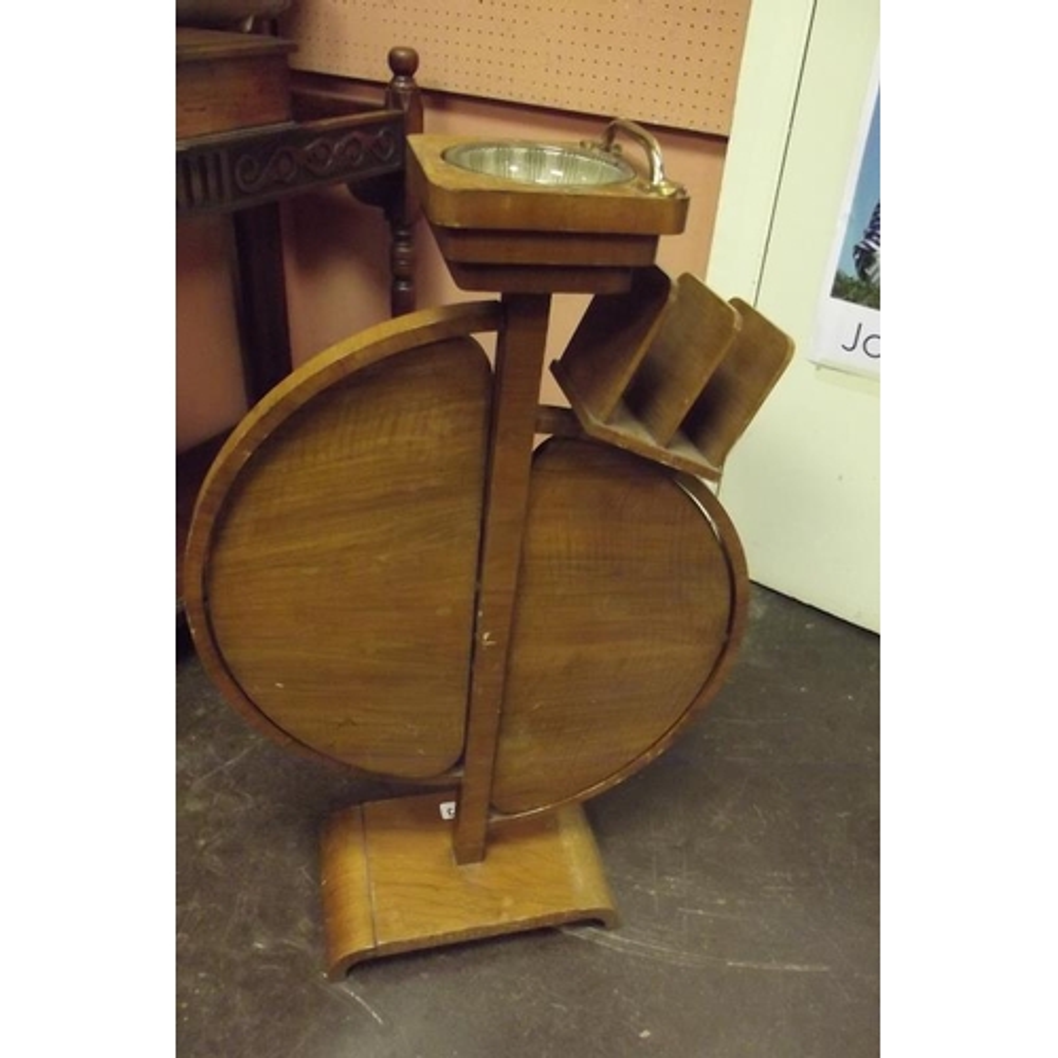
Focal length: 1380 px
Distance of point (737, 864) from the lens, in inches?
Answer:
54.8in
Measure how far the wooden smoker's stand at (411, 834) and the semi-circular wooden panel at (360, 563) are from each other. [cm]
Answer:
35.5cm
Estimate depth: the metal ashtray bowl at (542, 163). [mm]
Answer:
1052mm
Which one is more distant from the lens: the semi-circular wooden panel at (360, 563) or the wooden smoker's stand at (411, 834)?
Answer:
the wooden smoker's stand
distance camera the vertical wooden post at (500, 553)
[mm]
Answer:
1092mm
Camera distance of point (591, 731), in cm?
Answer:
123.2cm
